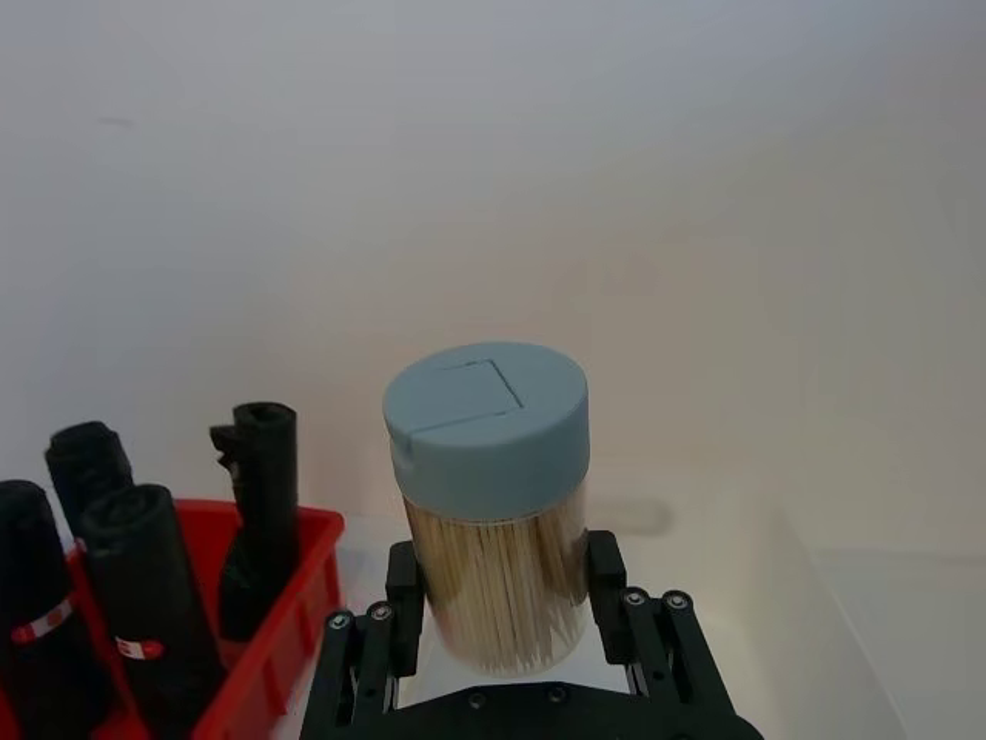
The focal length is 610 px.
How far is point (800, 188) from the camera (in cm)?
40.3
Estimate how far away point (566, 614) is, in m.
0.145
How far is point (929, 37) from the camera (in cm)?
36.0
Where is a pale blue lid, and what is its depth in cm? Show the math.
Pixel: (487, 420)
Opposite edges: (390, 437), (587, 425)
Apparent size = sqrt((587 - 390)^2 + (437 - 425)^2) = 197 px
True size ≈ 4.2 cm
Distance = focal length * true size / apparent size = 610 * 4.2 / 197 = 13.0 cm
